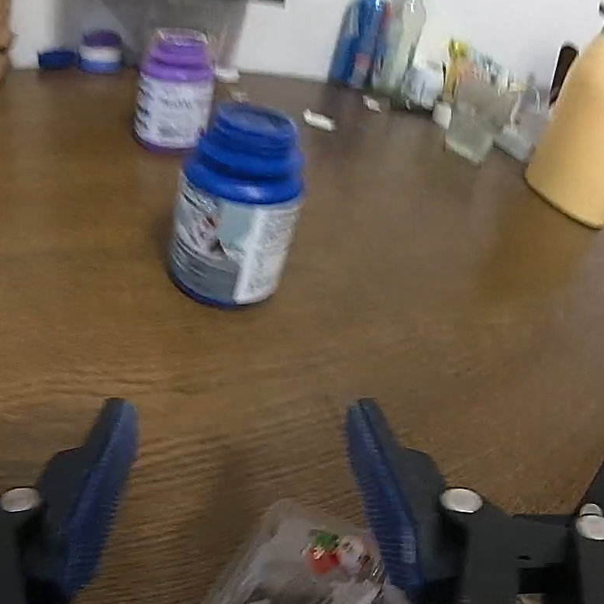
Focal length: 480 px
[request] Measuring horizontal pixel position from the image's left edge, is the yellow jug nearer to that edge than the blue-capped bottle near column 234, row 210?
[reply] no
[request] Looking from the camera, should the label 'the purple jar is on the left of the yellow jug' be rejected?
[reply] no
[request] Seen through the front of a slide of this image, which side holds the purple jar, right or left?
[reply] left
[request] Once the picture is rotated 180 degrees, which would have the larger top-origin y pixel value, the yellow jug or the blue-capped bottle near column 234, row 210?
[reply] the yellow jug
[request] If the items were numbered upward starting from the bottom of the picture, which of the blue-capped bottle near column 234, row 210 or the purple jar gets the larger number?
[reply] the purple jar
